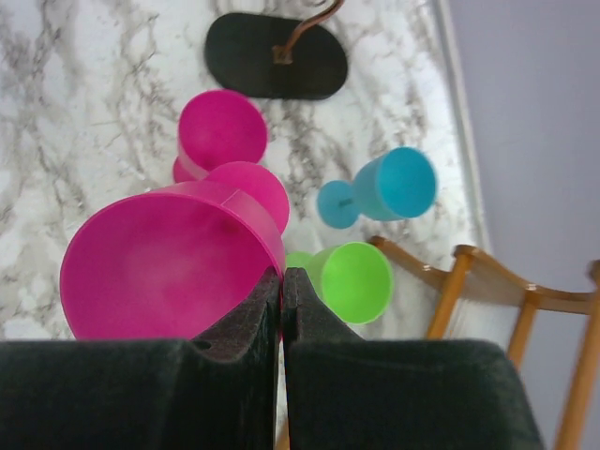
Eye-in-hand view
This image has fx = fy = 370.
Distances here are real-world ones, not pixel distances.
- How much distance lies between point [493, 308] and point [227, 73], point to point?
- 20.0 in
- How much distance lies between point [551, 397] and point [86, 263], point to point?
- 29.2 in
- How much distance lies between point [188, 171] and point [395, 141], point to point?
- 15.0 in
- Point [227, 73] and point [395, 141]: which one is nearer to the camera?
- Point [227, 73]
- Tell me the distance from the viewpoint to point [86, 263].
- 5.6 in
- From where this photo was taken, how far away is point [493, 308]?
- 21.2 in
